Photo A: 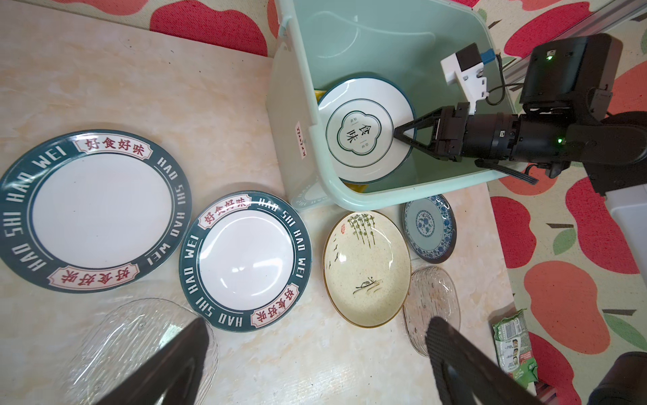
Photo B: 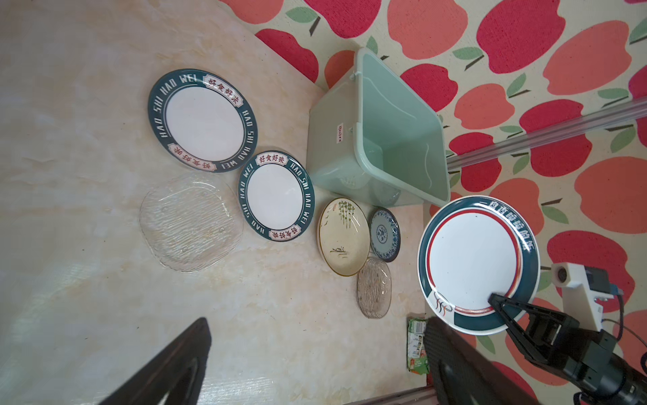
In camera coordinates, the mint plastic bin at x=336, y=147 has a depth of 0.456 meters.
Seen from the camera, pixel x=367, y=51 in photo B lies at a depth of 0.455 meters.
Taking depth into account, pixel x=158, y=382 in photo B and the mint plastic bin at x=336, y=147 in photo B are 0.426 meters apart.
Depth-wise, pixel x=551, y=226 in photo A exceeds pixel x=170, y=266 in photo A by 0.244 meters.
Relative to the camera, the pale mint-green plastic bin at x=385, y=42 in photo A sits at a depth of 0.351 meters.
